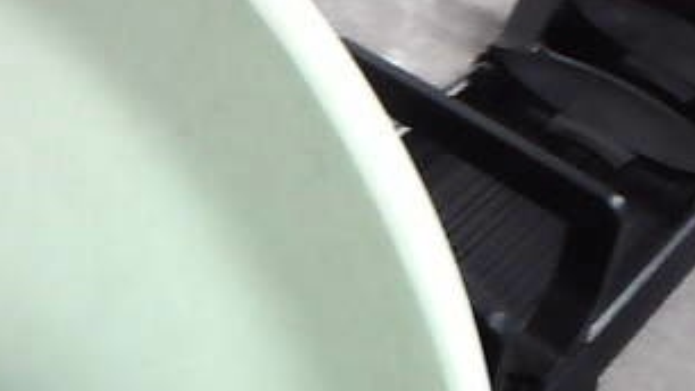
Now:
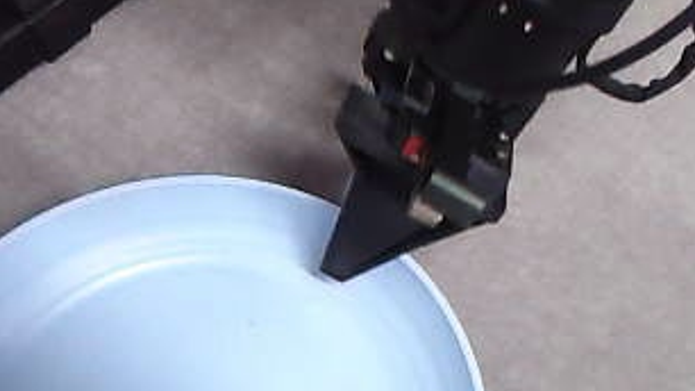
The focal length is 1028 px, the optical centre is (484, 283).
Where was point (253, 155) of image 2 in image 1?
out of view
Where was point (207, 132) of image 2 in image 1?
out of view
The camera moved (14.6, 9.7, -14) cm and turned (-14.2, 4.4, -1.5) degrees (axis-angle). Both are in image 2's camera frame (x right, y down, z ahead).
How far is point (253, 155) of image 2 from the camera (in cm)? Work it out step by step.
Same point in image 1: out of view, so can't triangulate
Estimated depth ~ 42.9 cm
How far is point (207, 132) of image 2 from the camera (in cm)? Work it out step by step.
Same point in image 1: out of view, so can't triangulate
Estimated depth ~ 43.1 cm
